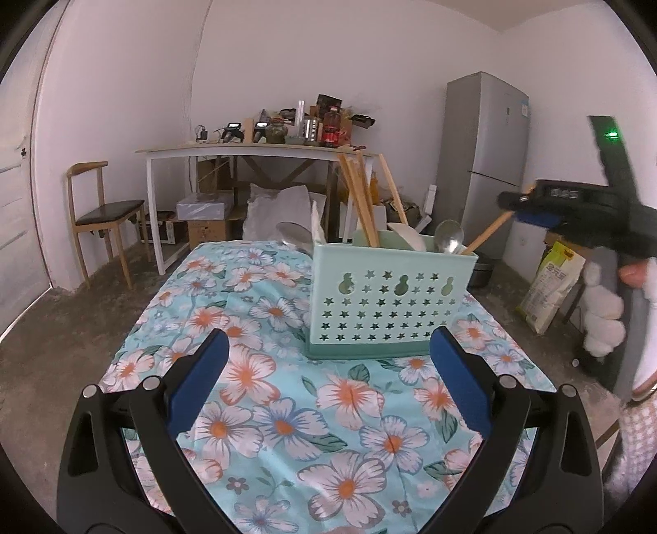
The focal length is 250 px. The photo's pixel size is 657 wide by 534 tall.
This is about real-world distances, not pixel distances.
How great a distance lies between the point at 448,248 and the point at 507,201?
10.0 centimetres

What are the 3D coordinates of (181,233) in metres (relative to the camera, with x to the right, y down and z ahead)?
(-1.164, -0.219, 1.731)

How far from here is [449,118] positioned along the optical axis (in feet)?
6.399

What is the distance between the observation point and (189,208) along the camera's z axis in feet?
4.072

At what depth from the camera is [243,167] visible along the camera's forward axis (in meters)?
2.108

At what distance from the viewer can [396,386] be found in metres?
0.248

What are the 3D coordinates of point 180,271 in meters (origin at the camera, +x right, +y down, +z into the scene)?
(-0.289, 0.019, 0.429)

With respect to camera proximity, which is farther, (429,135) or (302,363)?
(429,135)

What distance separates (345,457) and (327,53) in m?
2.680

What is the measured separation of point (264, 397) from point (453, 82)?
2689 mm

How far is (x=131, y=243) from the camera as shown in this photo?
154.1 cm

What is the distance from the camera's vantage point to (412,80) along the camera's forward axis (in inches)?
74.70

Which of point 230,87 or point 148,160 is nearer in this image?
point 148,160

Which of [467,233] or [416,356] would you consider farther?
[467,233]

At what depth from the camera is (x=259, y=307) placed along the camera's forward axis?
1.082 ft

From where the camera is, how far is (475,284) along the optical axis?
153.5 cm

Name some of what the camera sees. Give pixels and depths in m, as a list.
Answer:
- caddy (390, 303): 0.268 m
- steel spoon (295, 238): 0.294 m
- white spoon (406, 235): 0.255 m
- floral cloth (263, 394): 0.220 m

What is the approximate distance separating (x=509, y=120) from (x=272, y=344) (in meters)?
2.380
